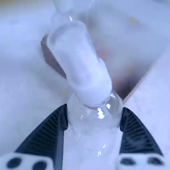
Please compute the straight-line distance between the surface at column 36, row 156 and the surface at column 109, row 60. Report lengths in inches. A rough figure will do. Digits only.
9
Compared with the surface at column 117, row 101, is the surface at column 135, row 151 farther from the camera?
no
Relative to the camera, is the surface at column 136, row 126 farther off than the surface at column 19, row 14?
no
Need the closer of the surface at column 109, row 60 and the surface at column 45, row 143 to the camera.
surface at column 45, row 143
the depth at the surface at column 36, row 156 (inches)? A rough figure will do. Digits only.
3
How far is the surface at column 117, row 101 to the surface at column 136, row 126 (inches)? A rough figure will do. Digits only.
1
